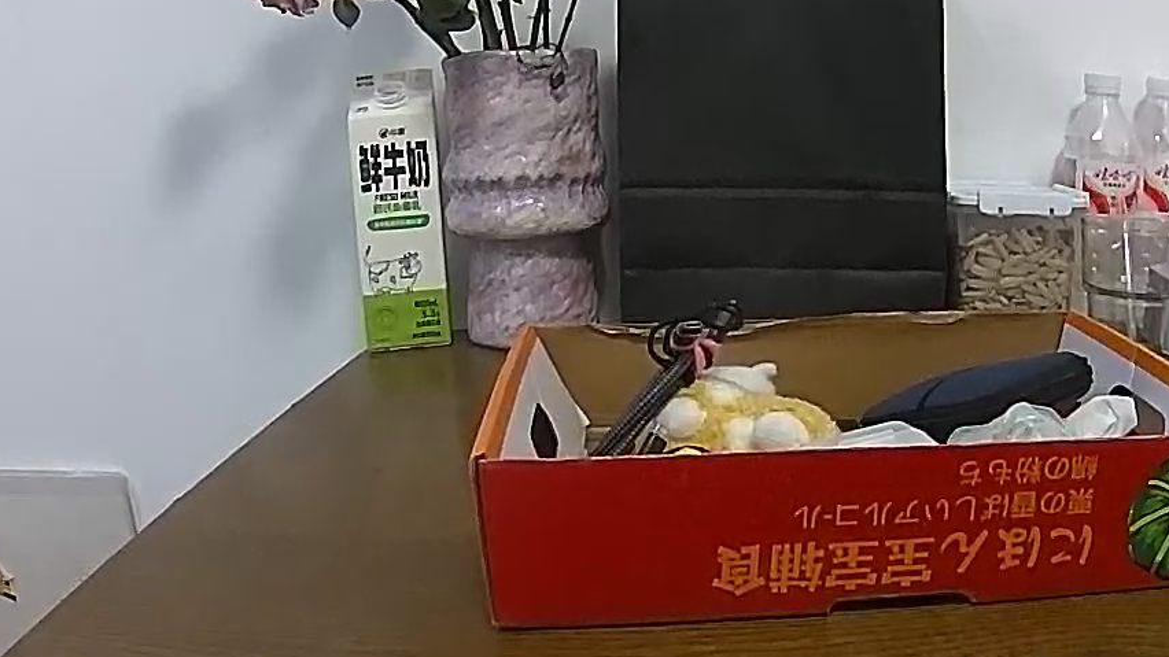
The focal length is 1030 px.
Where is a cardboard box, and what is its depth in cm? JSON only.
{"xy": [656, 538], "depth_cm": 38.1}
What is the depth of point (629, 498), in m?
0.374
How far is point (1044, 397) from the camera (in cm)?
45.7
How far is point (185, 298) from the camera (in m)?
0.954
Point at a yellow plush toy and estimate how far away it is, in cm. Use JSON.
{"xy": [733, 408], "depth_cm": 49.3}
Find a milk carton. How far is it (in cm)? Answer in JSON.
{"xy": [390, 117], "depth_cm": 78.6}
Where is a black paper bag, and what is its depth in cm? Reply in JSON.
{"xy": [778, 73], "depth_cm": 74.1}
